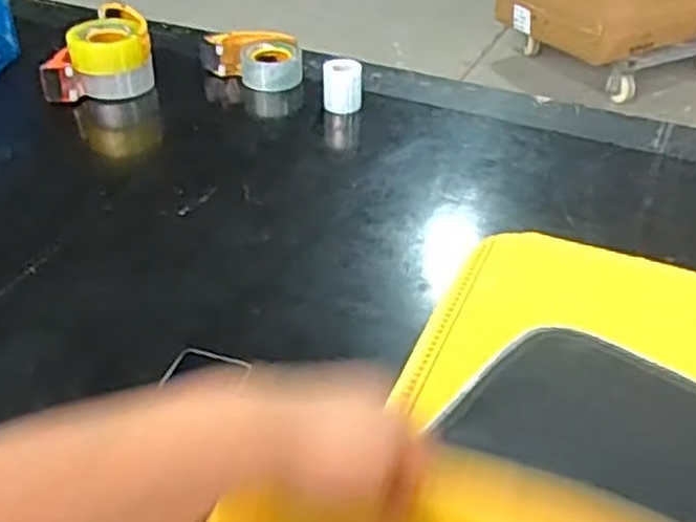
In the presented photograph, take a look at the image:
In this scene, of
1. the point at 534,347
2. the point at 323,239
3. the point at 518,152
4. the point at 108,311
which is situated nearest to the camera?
the point at 534,347

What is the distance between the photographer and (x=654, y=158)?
1.129 m

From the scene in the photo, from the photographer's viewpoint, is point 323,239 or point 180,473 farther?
point 323,239

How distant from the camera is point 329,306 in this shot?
34.15 inches

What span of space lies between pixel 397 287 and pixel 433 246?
0.315 feet

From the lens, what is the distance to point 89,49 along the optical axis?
4.084ft

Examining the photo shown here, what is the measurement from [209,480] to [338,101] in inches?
36.92

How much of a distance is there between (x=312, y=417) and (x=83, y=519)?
130 mm

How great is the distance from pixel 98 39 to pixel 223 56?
0.204 metres

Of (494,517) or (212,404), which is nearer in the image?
(212,404)

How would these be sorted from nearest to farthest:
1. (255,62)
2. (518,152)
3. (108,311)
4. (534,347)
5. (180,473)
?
(180,473) → (534,347) → (108,311) → (518,152) → (255,62)

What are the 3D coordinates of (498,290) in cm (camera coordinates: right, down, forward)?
(16.7, 3.3, 87.5)

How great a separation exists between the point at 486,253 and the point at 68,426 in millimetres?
663

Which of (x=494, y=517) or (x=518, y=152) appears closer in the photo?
(x=494, y=517)

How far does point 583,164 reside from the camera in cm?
113.2

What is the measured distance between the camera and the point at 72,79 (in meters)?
1.234

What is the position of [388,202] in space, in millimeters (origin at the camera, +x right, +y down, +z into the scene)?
(53, -76, 1033)

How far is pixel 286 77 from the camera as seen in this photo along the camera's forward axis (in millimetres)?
1321

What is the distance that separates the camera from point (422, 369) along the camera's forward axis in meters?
0.786

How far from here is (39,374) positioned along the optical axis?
2.647 feet

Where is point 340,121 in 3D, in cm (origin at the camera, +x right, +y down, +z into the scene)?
(-1.3, -22.6, 126.9)

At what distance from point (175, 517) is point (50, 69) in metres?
1.030

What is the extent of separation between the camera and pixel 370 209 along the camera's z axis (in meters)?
1.021
